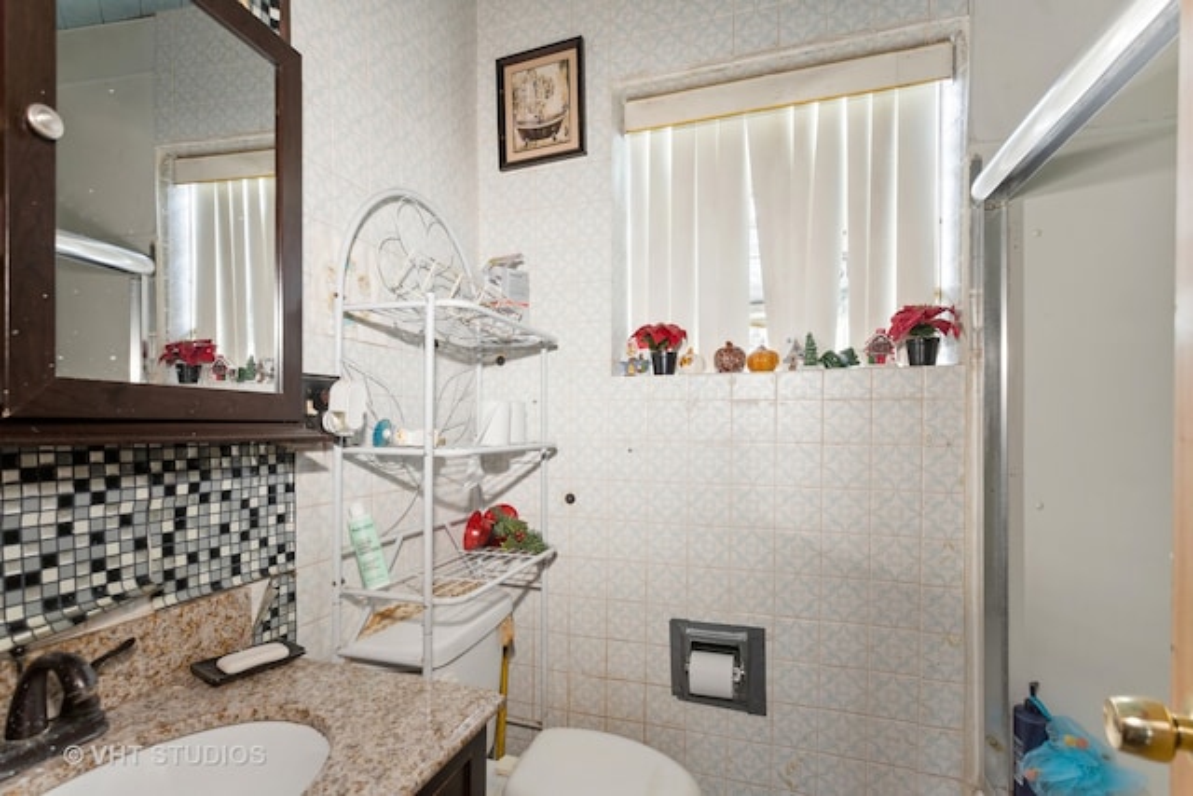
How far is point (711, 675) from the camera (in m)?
1.507
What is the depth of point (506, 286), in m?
1.630
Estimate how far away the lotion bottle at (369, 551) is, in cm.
120.6
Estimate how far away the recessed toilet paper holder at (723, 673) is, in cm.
152.4
